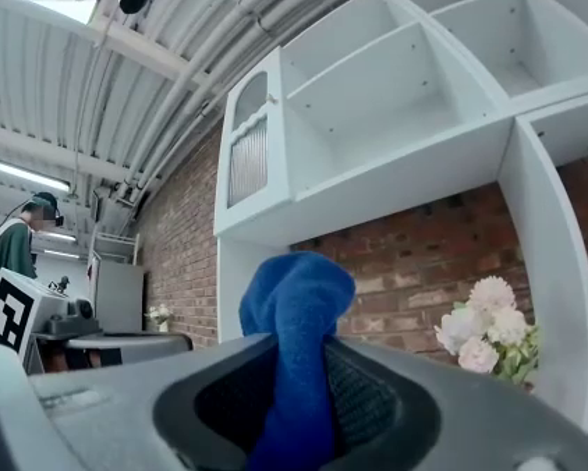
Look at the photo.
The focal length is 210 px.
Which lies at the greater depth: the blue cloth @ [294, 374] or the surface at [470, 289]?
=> The surface at [470, 289].
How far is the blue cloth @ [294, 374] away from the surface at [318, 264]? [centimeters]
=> 6.2 centimetres.
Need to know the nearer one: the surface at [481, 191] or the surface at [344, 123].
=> The surface at [481, 191].
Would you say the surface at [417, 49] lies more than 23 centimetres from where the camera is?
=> Yes.
